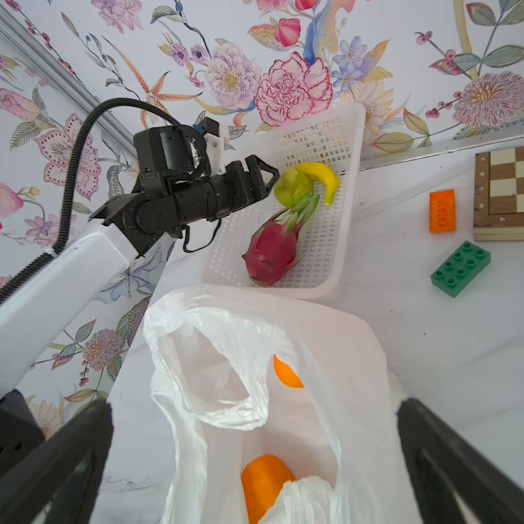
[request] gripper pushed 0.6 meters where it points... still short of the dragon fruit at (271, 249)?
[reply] No
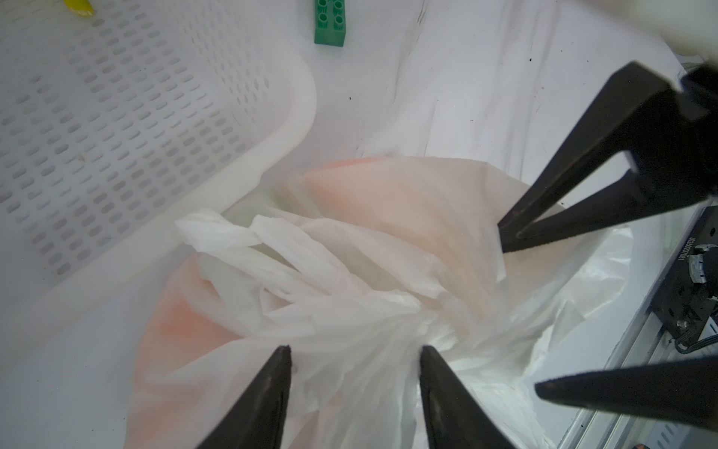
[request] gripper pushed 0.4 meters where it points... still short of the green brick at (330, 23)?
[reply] No
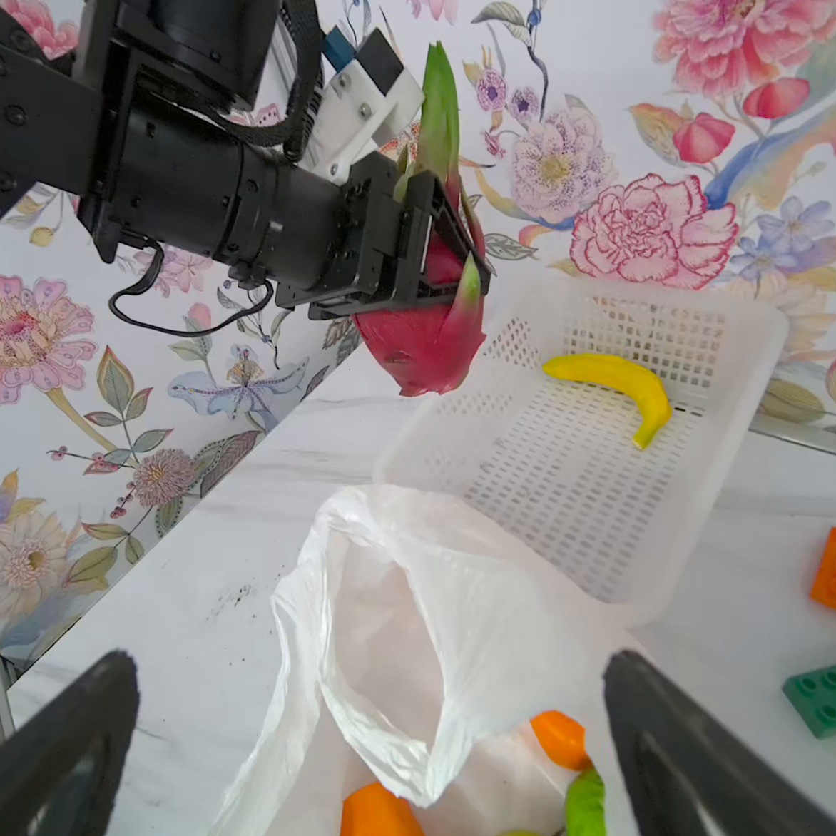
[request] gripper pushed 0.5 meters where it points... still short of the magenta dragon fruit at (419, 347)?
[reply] No
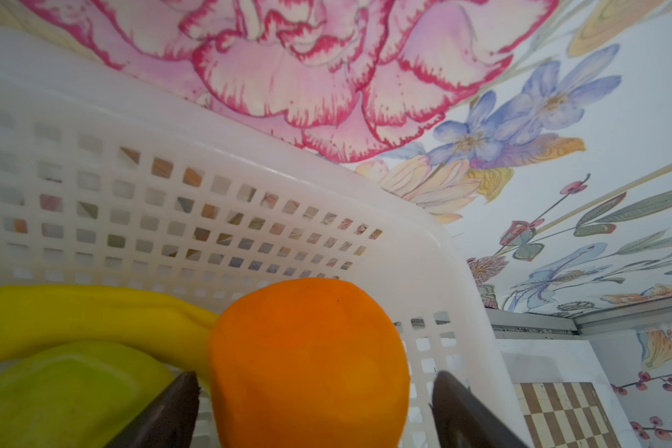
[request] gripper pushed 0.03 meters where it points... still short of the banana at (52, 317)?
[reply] No
